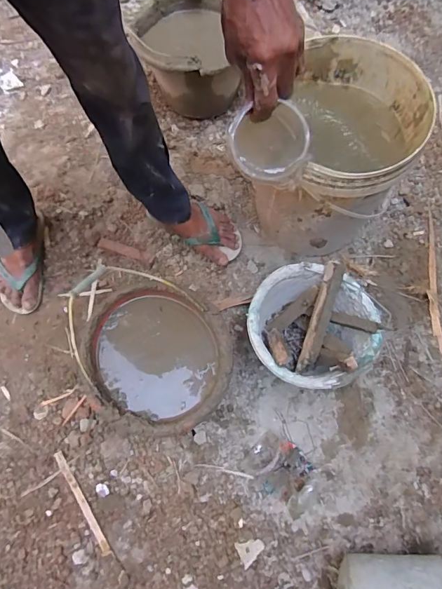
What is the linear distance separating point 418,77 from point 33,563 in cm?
122.1

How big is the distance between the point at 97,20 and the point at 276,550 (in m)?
0.99

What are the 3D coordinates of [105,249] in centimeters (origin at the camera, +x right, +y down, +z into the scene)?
(-29.6, -11.6, 103.9)

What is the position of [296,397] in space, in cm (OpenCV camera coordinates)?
(16.7, 22.9, 90.7)

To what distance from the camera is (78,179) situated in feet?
3.62

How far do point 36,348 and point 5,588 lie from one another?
0.49 meters

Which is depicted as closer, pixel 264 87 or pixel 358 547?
pixel 264 87

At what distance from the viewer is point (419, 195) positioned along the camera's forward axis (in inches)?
42.90

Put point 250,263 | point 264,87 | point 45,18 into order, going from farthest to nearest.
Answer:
point 250,263 > point 45,18 > point 264,87

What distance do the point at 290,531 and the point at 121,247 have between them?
29.53 inches

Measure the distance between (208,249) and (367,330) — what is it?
16.81 inches

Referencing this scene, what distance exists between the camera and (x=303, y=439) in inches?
34.78

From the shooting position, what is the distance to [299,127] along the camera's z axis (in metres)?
0.48

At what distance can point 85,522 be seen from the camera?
87.8 centimetres

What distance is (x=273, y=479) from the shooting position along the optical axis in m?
0.86

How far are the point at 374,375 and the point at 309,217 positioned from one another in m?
0.41

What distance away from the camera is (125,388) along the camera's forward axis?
78.6 cm

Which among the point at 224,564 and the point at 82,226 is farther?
the point at 82,226

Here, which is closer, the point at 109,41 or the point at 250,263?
the point at 109,41

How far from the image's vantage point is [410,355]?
969 mm

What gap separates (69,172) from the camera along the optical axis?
1108 millimetres

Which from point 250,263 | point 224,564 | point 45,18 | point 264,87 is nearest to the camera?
point 264,87

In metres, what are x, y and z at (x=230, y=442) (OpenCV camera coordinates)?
(0.021, 0.328, 0.913)
